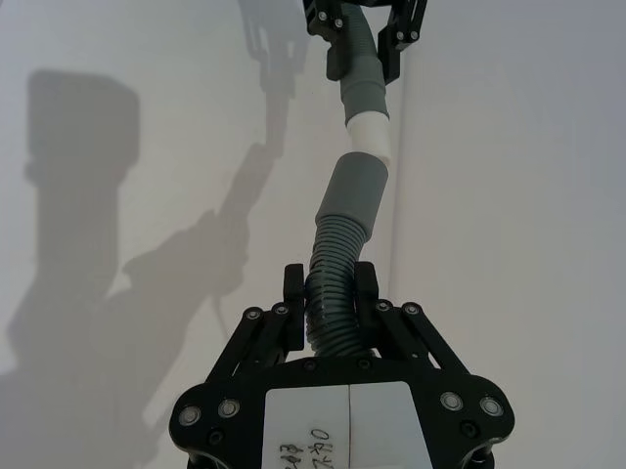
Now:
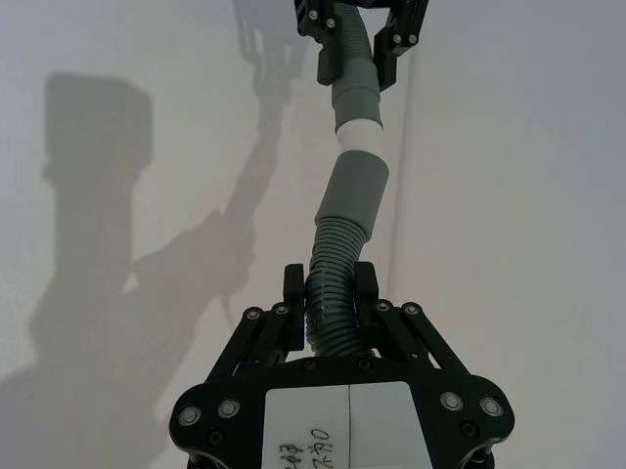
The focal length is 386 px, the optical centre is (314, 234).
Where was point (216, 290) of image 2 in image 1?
[209, 291]
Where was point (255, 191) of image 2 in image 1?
[252, 191]
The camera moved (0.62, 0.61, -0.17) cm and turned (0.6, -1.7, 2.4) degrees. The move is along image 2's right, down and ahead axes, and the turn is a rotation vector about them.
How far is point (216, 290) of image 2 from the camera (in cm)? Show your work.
Same point in image 1: (209, 291)
Lens distortion: small
With the camera's turn undone = (209, 291) rotated by (-0.6, 1.7, -2.4) degrees = (224, 299)
Disparity in y = 299 − 290 = 9 px, too small to triangulate
Depth by eye ≈ 29.8 cm
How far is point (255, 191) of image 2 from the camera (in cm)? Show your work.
Same point in image 1: (252, 191)
Lens distortion: small
With the camera's turn undone = (252, 191) rotated by (-0.6, 1.7, -2.4) degrees = (262, 198)
Disparity in x = 262 − 255 = 7 px, too small to triangulate
Depth by eye ≈ 32.8 cm
